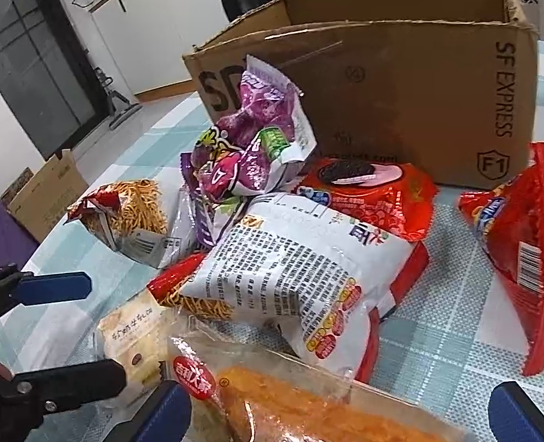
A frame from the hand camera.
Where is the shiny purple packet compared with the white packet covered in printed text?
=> Next to it, on the left
Quick one: depth of the point at (145,320)? [centimetres] Leave out the unit.
=> 20.2
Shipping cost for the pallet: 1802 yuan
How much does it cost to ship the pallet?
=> Shipping the pallet costs 1802 yuan.
The spot @ (371,195) is how far from the camera? [centimetres] Leave out the unit.
=> 18.9
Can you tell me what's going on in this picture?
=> Dark gripper fingers are near a pile of colorful snack packets on a table, with a large cardboard box behind them.
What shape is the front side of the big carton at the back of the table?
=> Rectangular
What is the distance between the camera and the purple candy bag @ (252,142)? [centimetres] Leave out the unit.
=> 19.6
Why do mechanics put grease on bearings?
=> Grease reduces friction and wear so that the parts move smoothly.
